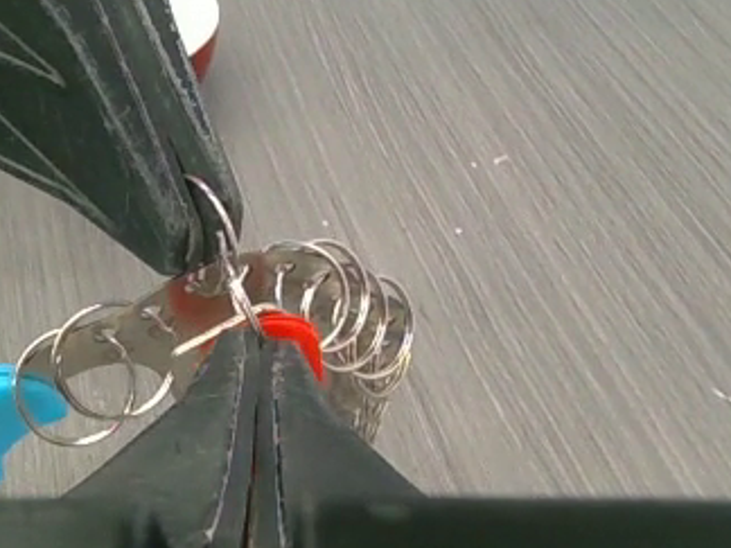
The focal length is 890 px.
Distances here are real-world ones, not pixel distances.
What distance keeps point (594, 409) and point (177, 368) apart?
0.975 ft

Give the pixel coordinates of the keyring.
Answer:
(337,312)

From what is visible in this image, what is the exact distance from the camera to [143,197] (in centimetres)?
15.0

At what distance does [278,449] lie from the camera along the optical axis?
0.094 m

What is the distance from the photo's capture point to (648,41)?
62.2 centimetres

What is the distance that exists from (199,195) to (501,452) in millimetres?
281

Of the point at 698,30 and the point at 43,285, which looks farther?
the point at 698,30

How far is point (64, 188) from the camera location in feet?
0.538

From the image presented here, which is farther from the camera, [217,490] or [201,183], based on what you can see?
[201,183]

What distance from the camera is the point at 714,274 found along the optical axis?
48.6 centimetres

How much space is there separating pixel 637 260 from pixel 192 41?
27.5 cm

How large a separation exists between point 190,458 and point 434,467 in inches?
12.38

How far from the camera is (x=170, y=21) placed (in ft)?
0.499

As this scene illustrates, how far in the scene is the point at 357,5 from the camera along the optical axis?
2.041 feet

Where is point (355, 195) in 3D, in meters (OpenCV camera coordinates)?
(-0.007, -0.045, 0.499)

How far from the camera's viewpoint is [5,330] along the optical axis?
0.416m

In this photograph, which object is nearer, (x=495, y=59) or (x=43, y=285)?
(x=43, y=285)

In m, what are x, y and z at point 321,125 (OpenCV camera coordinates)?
(-0.028, -0.091, 0.537)
